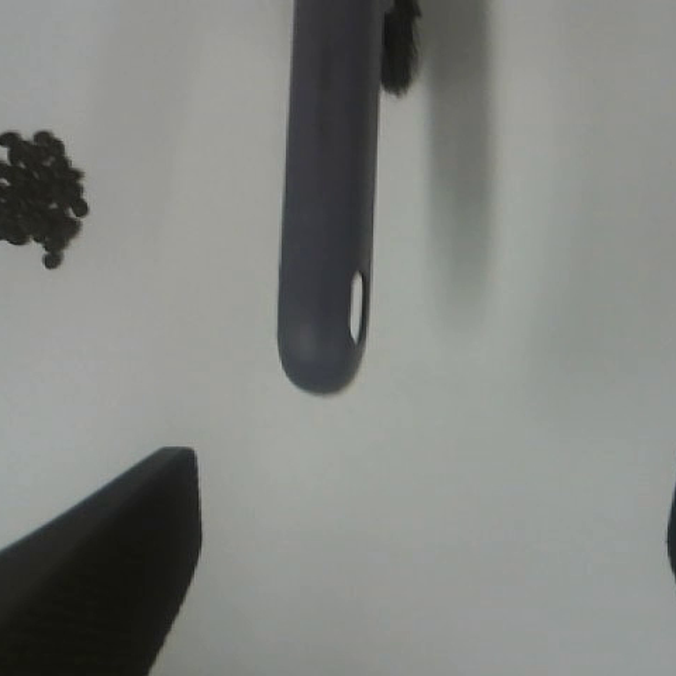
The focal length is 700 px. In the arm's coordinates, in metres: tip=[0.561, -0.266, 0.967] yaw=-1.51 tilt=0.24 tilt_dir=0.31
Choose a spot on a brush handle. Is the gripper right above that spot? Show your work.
Brush handle: pixel (330, 242)
Where the gripper would land: (452, 316)
Gap right in the image ≈ -0.036 m
Gap up in the image ≈ 0.040 m
Image right, in the arm's axes = (cos(yaw), sin(yaw)) = (cos(-1.51), sin(-1.51)) = (0.061, -0.998)
Image up, in the arm's axes = (-sin(yaw), cos(yaw)) = (0.998, 0.061)
Move = gap right × image right + gap up × image up = -0.036 × (0.061, -0.998) + 0.040 × (0.998, 0.061) = (0.038, 0.038) m
New position = tip + move = (0.561, -0.266) + (0.038, 0.038) = (0.599, -0.228) m
Length of the move = √(0.038² + 0.038²) = 0.054 m
Lined up (within 0.02 m)? 0.054 ≥ 0.02, so no
